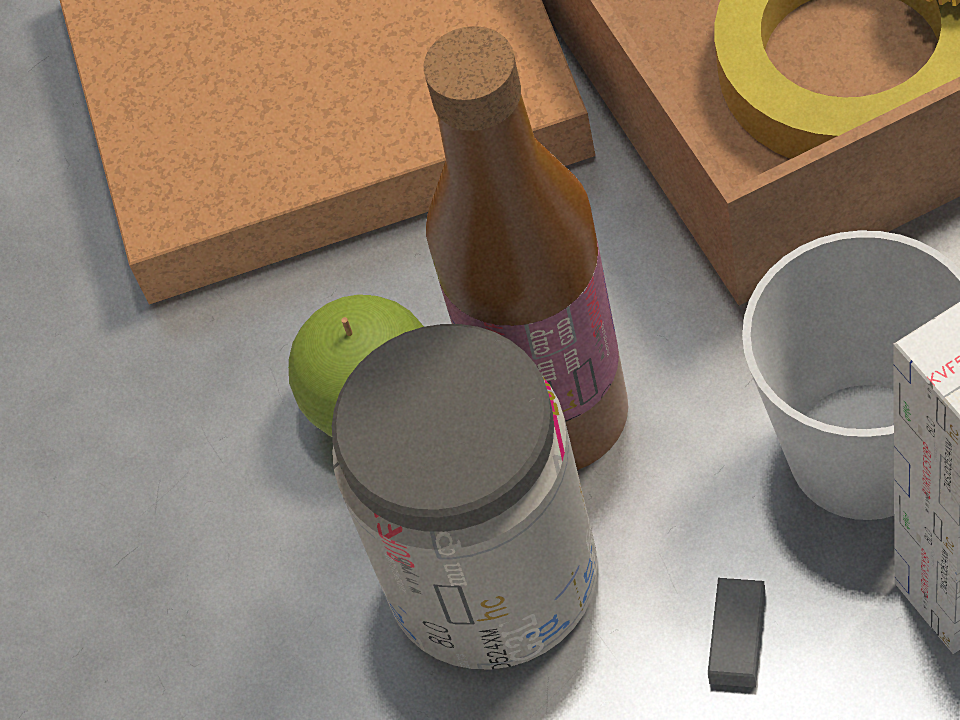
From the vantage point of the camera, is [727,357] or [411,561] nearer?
[411,561]

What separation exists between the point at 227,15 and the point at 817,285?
1.031 ft

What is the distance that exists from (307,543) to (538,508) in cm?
15.9

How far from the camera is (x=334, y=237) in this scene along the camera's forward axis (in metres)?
1.039

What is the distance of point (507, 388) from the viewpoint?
84.2 centimetres

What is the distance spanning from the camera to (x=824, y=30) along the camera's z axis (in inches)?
41.68

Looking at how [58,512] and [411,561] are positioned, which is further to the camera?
[58,512]

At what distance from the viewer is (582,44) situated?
1.049m

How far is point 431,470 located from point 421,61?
0.894 ft

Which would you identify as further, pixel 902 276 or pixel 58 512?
pixel 58 512

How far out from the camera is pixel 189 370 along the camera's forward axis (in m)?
1.021

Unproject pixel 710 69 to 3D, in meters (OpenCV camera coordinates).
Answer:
(0.101, -0.127, 1.057)

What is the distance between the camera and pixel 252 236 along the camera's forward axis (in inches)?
40.24

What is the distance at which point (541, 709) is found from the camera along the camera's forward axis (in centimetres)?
91.9

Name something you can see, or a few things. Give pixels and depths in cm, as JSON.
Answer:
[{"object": "cup", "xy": [842, 357], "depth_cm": 95.1}, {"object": "jar", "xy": [465, 495], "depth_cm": 82.3}]

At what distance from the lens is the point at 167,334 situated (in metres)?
1.032

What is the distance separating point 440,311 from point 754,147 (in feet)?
0.498

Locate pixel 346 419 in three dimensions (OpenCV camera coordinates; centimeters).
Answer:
(-4.7, 2.1, 84.5)
